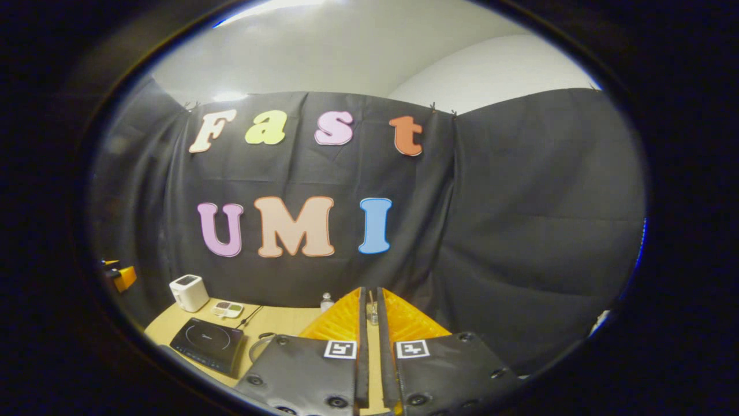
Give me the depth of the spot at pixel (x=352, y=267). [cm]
about 87.3 cm
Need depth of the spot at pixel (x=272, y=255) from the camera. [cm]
about 75.3 cm
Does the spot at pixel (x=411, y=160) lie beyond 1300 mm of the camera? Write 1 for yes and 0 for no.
0
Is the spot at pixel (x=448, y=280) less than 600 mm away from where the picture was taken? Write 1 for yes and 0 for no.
0
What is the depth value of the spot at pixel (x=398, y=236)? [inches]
about 36.3 in
